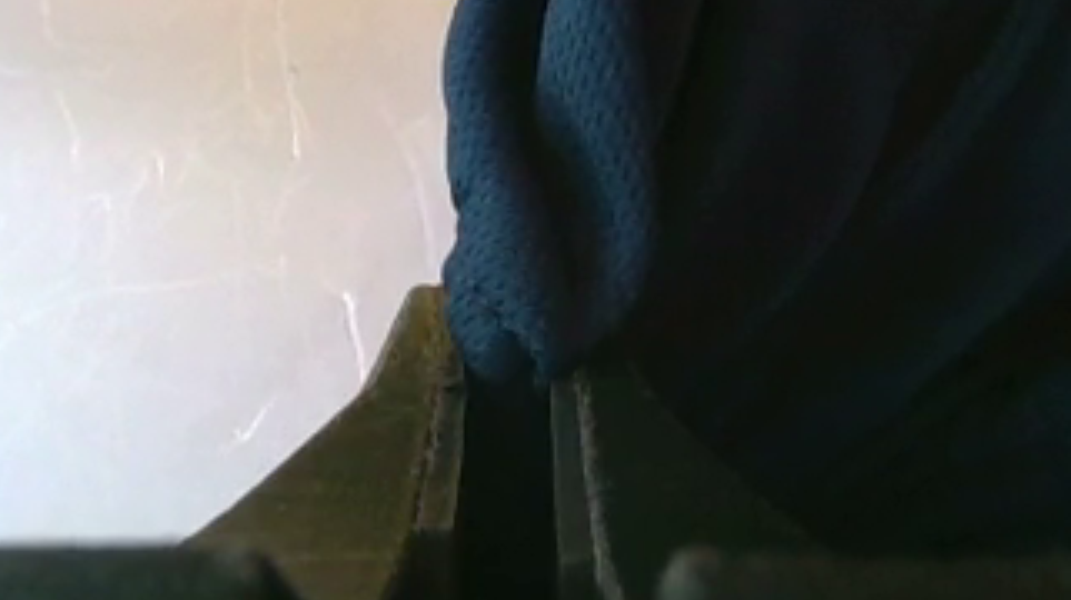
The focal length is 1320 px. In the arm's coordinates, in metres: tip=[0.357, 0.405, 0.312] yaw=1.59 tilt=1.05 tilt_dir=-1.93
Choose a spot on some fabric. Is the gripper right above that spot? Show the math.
Fabric: pixel (1032, 58)
Where the gripper would land: (844, 198)
Gap right in the image ≈ -0.003 m
Gap up in the image ≈ 0.009 m
Image right, in the arm's axes = (cos(yaw), sin(yaw)) = (cos(1.59), sin(1.59)) = (-0.019, 1.000)
Image up, in the arm's axes = (-sin(yaw), cos(yaw)) = (-1.000, -0.019)
Move = gap right × image right + gap up × image up = -0.003 × (-0.019, 1.000) + 0.009 × (-1.000, -0.019) = (-0.009, -0.003) m
Goal = tip + move = (0.357, 0.405) + (-0.009, -0.003) = (0.348, 0.402) m
Length of the move = √((-0.009)² + (-0.003)²) = 0.009 m
Lined up (within 0.02 m)? 0.009 < 0.02, so yes
